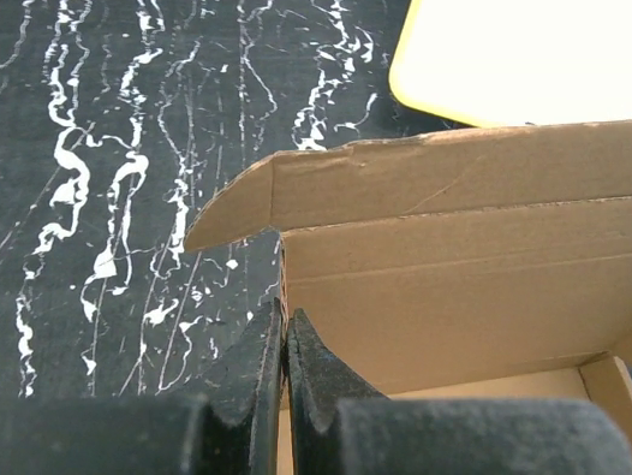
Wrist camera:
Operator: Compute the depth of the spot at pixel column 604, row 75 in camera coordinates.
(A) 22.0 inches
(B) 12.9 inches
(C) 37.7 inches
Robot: (B) 12.9 inches
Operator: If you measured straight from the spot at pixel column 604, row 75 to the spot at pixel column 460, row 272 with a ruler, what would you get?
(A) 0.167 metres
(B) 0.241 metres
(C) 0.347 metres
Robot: (B) 0.241 metres
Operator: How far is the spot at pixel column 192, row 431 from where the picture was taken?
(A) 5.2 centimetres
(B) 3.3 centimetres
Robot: (B) 3.3 centimetres
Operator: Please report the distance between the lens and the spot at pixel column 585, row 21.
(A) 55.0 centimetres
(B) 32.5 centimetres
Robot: (B) 32.5 centimetres
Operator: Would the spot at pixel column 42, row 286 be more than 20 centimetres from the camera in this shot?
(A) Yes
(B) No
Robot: (A) Yes
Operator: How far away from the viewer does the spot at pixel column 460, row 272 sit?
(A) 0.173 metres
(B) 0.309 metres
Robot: (A) 0.173 metres
